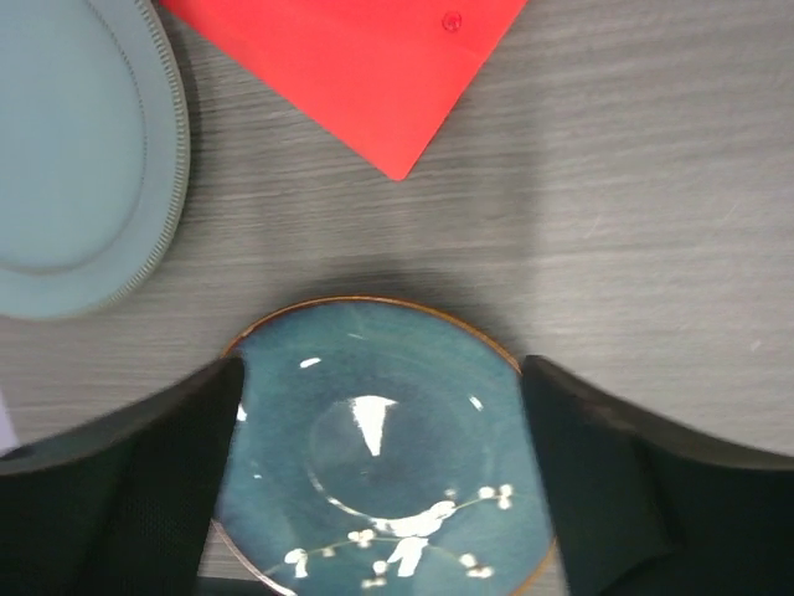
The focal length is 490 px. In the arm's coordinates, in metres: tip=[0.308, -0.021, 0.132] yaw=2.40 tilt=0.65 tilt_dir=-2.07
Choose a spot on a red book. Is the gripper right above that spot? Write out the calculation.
Red book: pixel (379, 68)
Going straight down, the gripper lands at: (428, 281)
Error right in the image ≈ -0.024 m
Error up in the image ≈ 0.104 m
Image right, in the arm's axes = (cos(yaw), sin(yaw)) = (cos(2.40), sin(2.40)) = (-0.737, 0.675)
Image up, in the arm's axes = (-sin(yaw), cos(yaw)) = (-0.675, -0.737)
Move = error right × image right + error up × image up = -0.024 × (-0.737, 0.675) + 0.104 × (-0.675, -0.737) = (-0.053, -0.093) m
New position = tip + move = (0.308, -0.021) + (-0.053, -0.093) = (0.255, -0.114) m
Distance to move = √((-0.053)² + (-0.093)²) = 0.107 m
Lined up (within 0.02 m)? 0.107 ≥ 0.02, so no
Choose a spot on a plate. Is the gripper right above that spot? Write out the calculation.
Plate: pixel (381, 468)
Going straight down, the gripper lands at: (428, 281)
Error right in the image ≈ -0.026 m
Error up in the image ≈ -0.116 m
Image right, in the arm's axes = (cos(yaw), sin(yaw)) = (cos(2.40), sin(2.40)) = (-0.737, 0.675)
Image up, in the arm's axes = (-sin(yaw), cos(yaw)) = (-0.675, -0.737)
Move = error right × image right + error up × image up = -0.026 × (-0.737, 0.675) + (-0.116) × (-0.675, -0.737) = (0.097, 0.068) m
New position = tip + move = (0.308, -0.021) + (0.097, 0.068) = (0.405, 0.047) m
Distance to move = √(0.097² + 0.068²) = 0.118 m
Lined up (within 0.02 m)? 0.118 ≥ 0.02, so no
